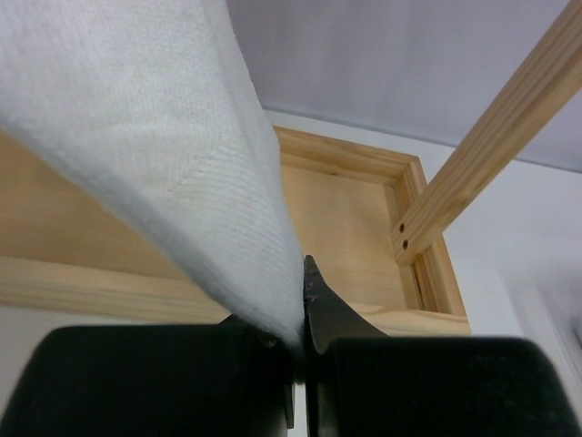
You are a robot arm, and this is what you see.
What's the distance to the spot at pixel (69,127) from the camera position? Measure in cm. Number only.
6.1
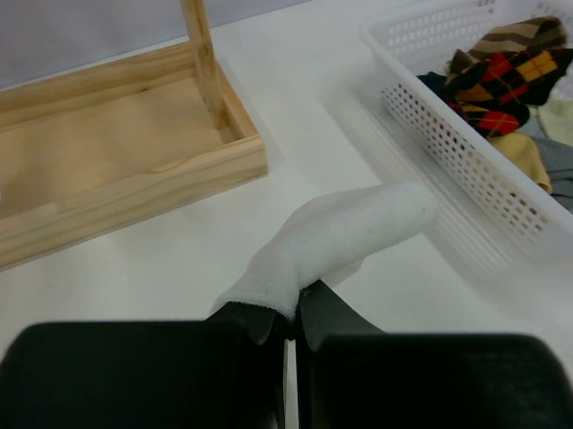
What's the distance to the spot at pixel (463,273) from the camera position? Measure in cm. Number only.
35.8
